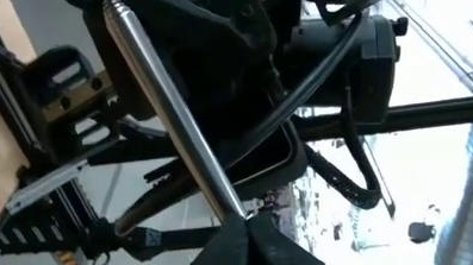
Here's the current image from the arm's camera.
**Question:** The silver shaft at (124,26) — how far ahead of the fingertips along the approach axis?
**Answer:** around 0.030 m

**Question:** State whether the silver shaft at (124,26) appears left or right of the gripper.
**Answer:** left

**Question:** vertical offset of the silver shaft at (124,26) from the tool axis in the end effector's frame?
**Answer:** 0.056 m up

